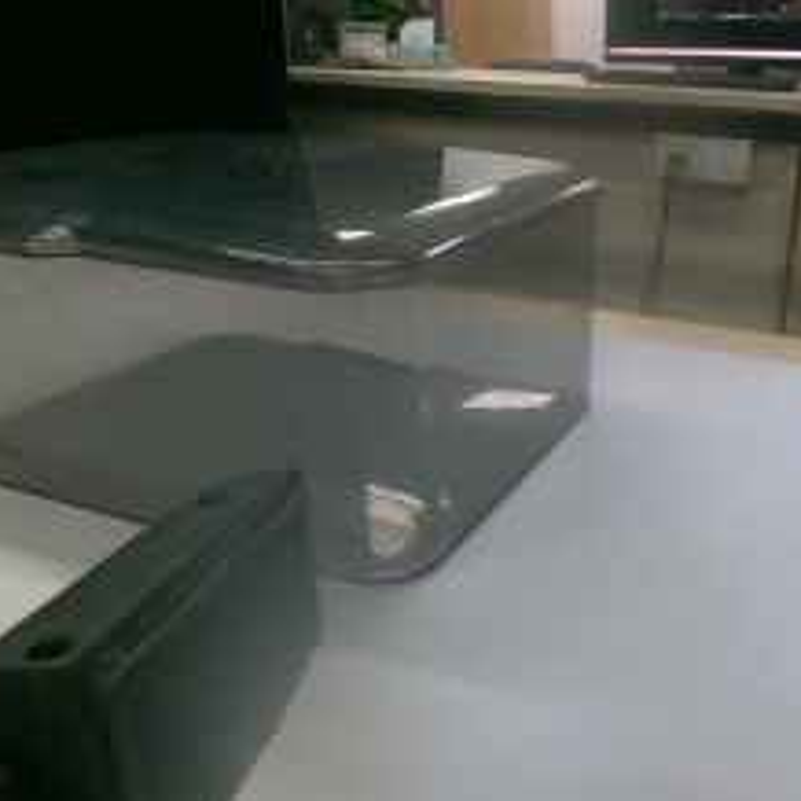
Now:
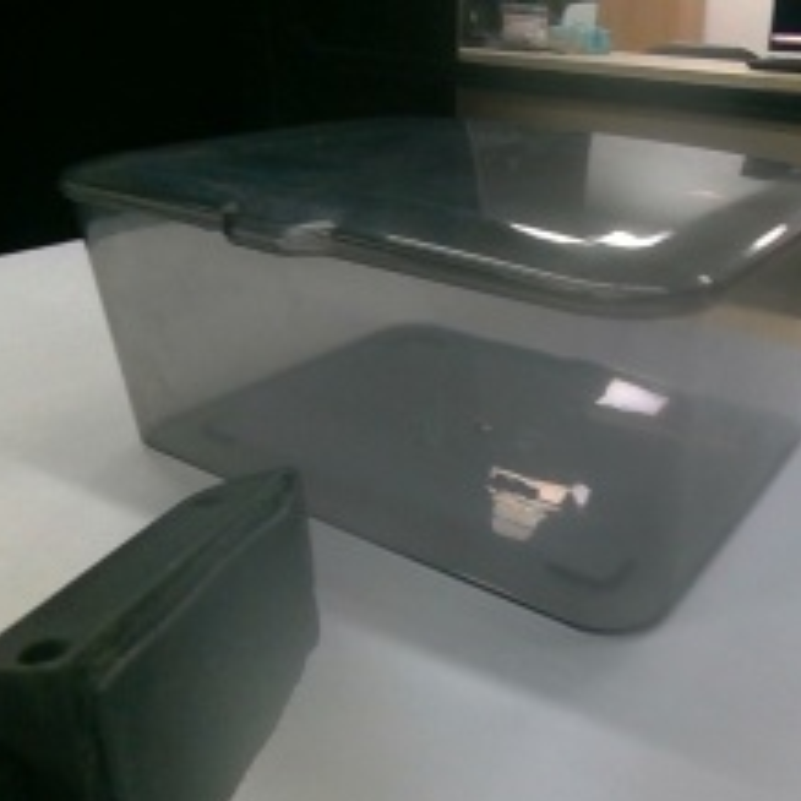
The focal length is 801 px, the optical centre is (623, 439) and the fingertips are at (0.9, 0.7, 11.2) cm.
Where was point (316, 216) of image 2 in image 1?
[63, 220]
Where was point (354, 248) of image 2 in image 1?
[101, 247]
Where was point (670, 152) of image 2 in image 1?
[454, 155]
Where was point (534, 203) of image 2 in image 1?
[281, 199]
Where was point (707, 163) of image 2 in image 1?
[470, 161]
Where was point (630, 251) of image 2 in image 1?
[353, 233]
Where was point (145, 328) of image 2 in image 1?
out of view
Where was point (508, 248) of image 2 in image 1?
[242, 237]
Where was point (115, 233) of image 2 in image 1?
out of view
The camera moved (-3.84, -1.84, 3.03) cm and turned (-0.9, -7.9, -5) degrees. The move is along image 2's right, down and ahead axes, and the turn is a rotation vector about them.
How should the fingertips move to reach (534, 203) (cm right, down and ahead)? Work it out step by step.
Same point in image 1: (281, 199)
Lens distortion: small
Corrected for the turn = (281, 199) rotated by (0.9, 7.9, 5) degrees = (425, 173)
Disparity in x = 425 - 534 = -109 px
Pixels from centre = 425 - 623 = -198 px
Depth = (focal length · move right - pixels from centre · move ahead) / disparity = (801 · (-3.84) - (-198) · 3.03) / (-109) = (-3075.84 - (-599.94)) / (-109) = -2475.9 / (-109) = 22.7 cm
Right of the camera = (x - centre x) · depth / focal length = (534 - 623) · 22.7 / 801 = -2.5 cm
Down from the camera = (y - centre y) · depth / focal length = (203 - 439) · 22.7 / 801 = -6.7 cm
Offset = (right, down, depth) - fingertips = (-2.5, -6.7, 22.7) - (0.9, 0.7, 11.2) = (-3.4, -7.4, 11.5) cm
Between the fingers? no
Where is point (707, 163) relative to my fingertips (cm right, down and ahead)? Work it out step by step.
Same point in image 1: (470, 161)
Lens distortion: small
Corrected for the turn = (470, 161) rotated by (0.9, 7.9, 5) degrees = (607, 144)
Disparity in x = 607 - 707 = -100 px
Pixels from centre = 607 - 623 = -16 px
Depth = (focal length · move right - pixels from centre · move ahead) / disparity = (801 · (-3.84) - (-16) · 3.03) / (-100) = (-3075.84 - (-48.48)) / (-100) = -3027.36 / (-100) = 30.3 cm
Right of the camera = (x - centre x) · depth / focal length = (707 - 623) · 30.3 / 801 = 3.2 cm
Down from the camera = (y - centre y) · depth / focal length = (163 - 439) · 30.3 / 801 = -10.4 cm
Offset = (right, down, depth) - fingertips = (3.2, -10.4, 30.3) - (0.9, 0.7, 11.2) = (2.3, -11.1, 19.1) cm
Between the fingers? no
